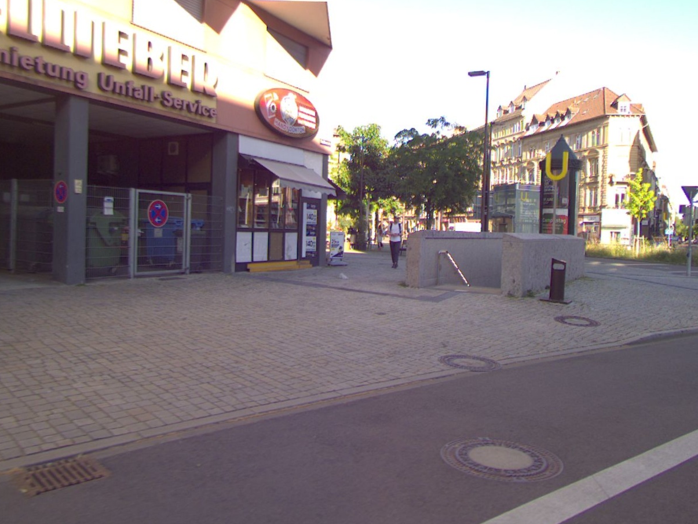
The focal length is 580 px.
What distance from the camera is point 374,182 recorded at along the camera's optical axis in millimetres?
38250

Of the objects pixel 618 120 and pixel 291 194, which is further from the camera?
pixel 618 120

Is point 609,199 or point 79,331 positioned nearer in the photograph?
point 79,331

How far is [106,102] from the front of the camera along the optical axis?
12.1 metres

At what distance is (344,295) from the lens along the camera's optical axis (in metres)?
11.5

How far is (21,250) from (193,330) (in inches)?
258

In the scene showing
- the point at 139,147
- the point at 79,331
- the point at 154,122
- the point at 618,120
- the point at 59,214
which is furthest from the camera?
the point at 618,120

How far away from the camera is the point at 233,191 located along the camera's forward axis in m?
14.9

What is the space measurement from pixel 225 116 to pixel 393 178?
23.2 metres

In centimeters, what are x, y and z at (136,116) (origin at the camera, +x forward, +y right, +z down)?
(1372, -514, -339)

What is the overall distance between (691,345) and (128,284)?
31.9 ft

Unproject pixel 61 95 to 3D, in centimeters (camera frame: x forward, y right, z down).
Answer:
(1096, -559, -310)

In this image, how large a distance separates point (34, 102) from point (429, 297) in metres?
9.56

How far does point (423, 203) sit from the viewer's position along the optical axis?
29924 millimetres

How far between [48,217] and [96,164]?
6977 mm

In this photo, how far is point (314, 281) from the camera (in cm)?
1333

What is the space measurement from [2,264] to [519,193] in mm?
28686

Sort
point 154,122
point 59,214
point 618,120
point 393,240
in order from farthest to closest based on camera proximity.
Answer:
point 618,120 → point 393,240 → point 154,122 → point 59,214

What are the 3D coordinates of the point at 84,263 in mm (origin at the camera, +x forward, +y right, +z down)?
(11310, -5242, 18)

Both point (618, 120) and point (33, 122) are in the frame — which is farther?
point (618, 120)

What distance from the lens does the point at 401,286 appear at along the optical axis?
13252 millimetres

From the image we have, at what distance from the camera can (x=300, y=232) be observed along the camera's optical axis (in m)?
17.7

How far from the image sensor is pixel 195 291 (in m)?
10.7
